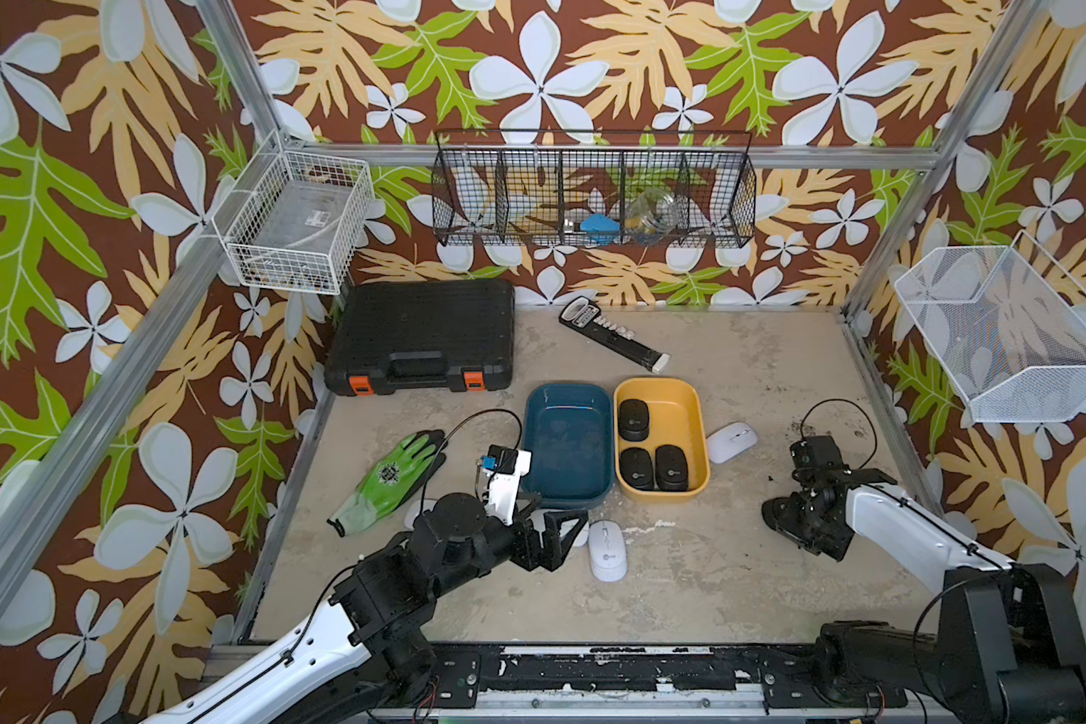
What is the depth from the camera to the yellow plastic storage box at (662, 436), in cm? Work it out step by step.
Actual size ≈ 23.3 cm
Edge pixels: (659, 375), (664, 498)
Size in the image = √((664 − 659)² + (498 − 375)²) = 123 px
Focal length ≈ 520 px
Distance = focal length × actual size / size in the image = 520 × 23.3 / 123 = 98.5 cm
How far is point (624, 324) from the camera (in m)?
1.184
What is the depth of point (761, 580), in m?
0.846
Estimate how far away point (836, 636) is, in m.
0.671
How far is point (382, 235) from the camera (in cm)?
110.5
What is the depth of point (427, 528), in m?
0.525
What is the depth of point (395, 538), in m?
0.576
